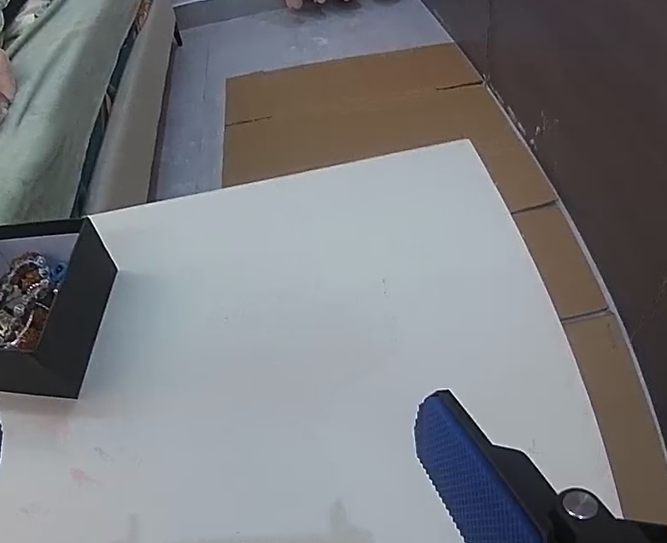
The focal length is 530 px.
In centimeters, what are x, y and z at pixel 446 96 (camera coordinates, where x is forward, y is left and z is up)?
(126.2, -30.0, 43.0)

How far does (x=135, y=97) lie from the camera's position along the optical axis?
98.8 centimetres

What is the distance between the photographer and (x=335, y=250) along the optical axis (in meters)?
0.38

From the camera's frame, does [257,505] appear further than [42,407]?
No

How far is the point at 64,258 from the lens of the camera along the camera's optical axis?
0.37 m

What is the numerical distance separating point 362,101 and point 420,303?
1.04m

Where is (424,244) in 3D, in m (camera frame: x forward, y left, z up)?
(0.374, -0.065, 0.018)

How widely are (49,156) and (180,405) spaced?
17.22 inches

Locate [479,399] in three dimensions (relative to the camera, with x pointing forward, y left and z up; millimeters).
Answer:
(296, -88, -74)

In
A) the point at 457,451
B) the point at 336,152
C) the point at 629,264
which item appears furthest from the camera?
the point at 336,152

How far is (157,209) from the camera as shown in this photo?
0.43 m

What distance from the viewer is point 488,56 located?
1.22m

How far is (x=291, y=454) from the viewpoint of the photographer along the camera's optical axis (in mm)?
288

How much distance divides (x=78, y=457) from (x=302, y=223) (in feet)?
0.77

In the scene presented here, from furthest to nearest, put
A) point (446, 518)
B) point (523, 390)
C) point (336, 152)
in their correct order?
point (336, 152)
point (523, 390)
point (446, 518)

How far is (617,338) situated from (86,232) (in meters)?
0.81

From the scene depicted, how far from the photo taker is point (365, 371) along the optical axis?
1.042 ft

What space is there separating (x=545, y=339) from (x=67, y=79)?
722 mm

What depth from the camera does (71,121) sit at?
0.67 metres

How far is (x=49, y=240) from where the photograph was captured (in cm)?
36.0

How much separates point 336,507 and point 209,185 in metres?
0.98

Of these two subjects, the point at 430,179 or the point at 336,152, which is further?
the point at 336,152

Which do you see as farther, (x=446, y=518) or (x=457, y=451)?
(x=446, y=518)
